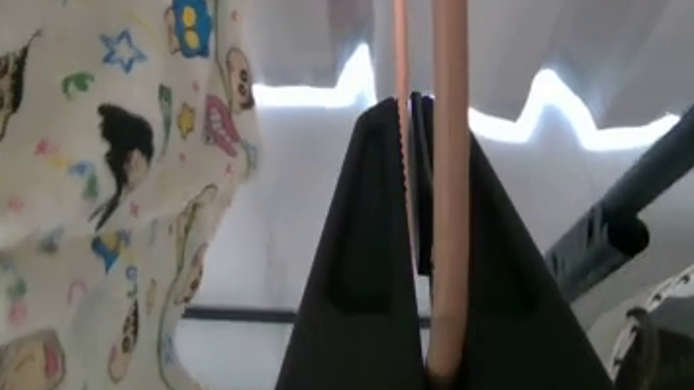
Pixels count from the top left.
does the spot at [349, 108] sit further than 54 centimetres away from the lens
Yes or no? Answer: yes
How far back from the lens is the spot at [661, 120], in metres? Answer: 1.106 metres
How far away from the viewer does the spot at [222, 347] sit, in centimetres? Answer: 112.4 centimetres
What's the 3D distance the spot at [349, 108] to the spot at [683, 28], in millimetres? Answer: 596 millimetres
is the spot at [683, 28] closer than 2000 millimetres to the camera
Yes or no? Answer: yes
